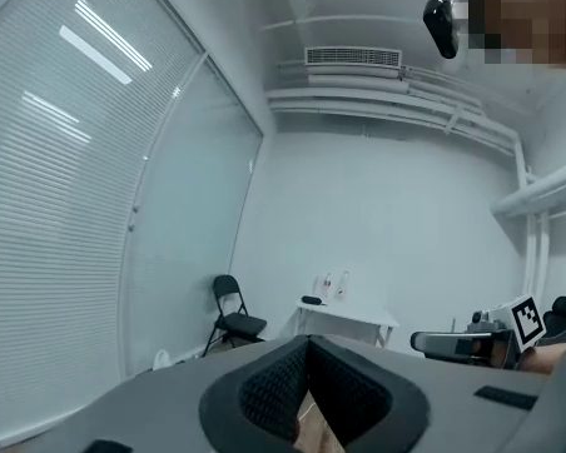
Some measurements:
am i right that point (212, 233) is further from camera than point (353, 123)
No.
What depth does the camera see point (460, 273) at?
1.45 m.
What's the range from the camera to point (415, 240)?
1.68 m.
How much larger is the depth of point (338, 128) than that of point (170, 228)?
0.96 m.
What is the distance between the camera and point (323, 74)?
1.71 m.
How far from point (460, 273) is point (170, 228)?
2.70 m.
